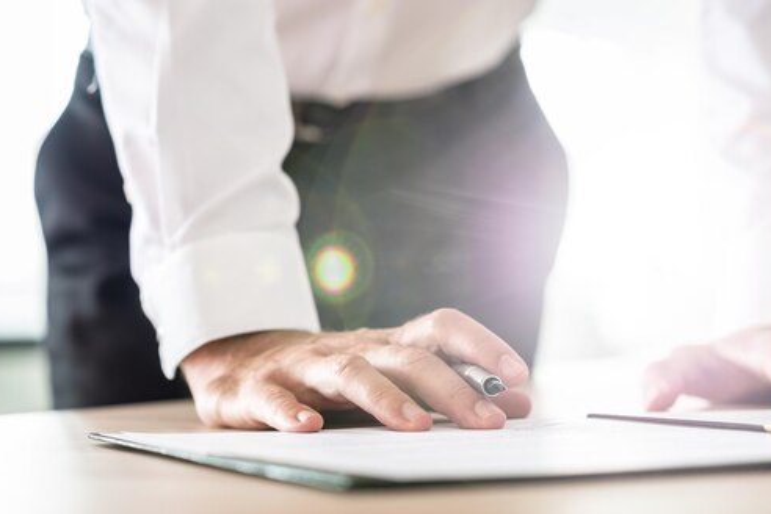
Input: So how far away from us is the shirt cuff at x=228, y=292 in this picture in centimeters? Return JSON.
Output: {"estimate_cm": 93.4}
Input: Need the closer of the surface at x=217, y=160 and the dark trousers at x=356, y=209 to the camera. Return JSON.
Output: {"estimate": "surface at x=217, y=160"}
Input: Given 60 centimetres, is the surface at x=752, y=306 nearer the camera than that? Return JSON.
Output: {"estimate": false}
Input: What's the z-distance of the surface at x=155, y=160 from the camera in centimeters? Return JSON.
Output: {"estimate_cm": 99.3}
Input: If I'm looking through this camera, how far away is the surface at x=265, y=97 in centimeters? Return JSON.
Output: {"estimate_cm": 100.7}
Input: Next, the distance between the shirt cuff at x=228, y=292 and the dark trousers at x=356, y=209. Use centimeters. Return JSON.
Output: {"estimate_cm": 32.1}
